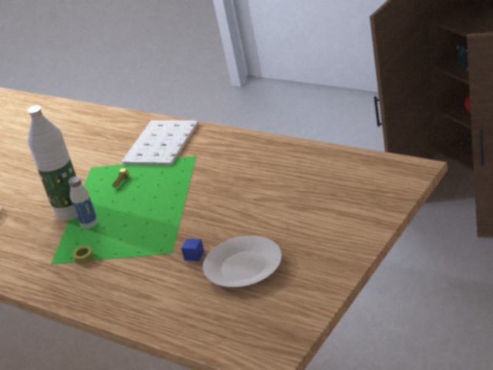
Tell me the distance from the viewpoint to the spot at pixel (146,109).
418 centimeters
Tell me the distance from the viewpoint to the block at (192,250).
207 centimeters
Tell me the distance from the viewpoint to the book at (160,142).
256 centimeters
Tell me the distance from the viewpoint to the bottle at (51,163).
224 centimeters
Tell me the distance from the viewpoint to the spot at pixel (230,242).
210 centimeters
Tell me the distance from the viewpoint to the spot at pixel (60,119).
282 centimeters
